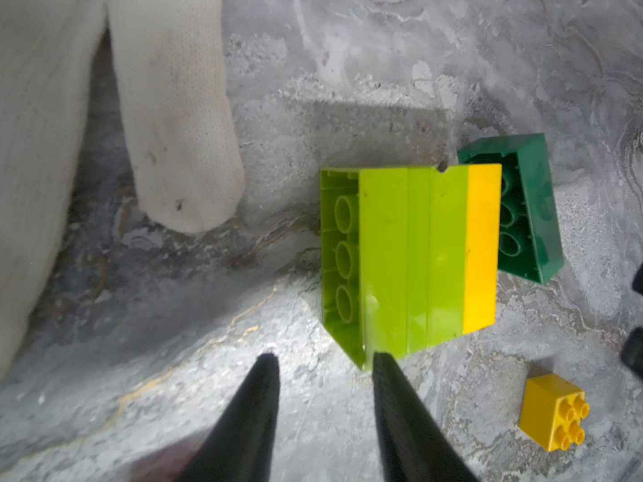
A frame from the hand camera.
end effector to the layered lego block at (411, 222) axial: 2.1 centimetres
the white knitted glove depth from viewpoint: 7.3 centimetres
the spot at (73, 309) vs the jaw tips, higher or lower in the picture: higher
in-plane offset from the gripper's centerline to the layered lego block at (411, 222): 2.6 centimetres right, 3.9 centimetres up
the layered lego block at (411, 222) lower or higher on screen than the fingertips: higher
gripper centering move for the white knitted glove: 7.7 centimetres left, 9.4 centimetres up
